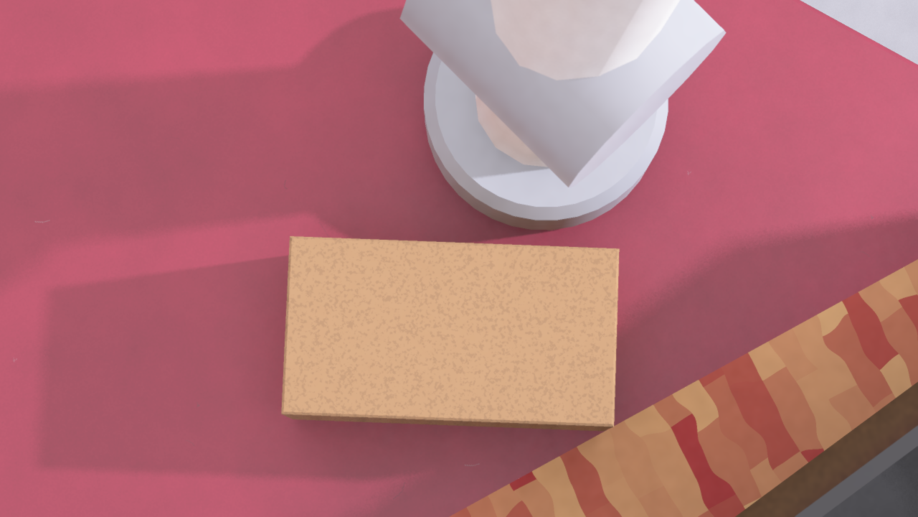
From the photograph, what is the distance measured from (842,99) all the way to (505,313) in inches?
6.12

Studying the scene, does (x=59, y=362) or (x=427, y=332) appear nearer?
(x=427, y=332)

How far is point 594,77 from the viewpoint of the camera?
1.901ft

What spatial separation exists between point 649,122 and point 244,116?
14.7cm

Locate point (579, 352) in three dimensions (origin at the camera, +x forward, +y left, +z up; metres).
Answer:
(0.695, -0.040, -0.031)

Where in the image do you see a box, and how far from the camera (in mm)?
[450,334], 696 mm

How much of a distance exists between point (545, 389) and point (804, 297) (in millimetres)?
113

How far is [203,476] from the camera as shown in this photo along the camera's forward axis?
29.18 inches

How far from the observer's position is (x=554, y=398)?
693mm

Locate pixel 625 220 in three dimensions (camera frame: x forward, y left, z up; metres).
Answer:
(0.752, -0.059, 0.014)

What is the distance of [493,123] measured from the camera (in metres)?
0.686

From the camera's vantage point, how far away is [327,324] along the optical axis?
0.696 m

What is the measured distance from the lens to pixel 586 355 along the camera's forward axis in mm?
695

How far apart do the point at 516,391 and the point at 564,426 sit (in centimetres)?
2.9

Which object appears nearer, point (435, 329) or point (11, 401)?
point (435, 329)

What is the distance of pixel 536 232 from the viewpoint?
2.464ft

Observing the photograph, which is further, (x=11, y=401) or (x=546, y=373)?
(x=11, y=401)

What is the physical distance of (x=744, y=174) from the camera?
2.472 ft
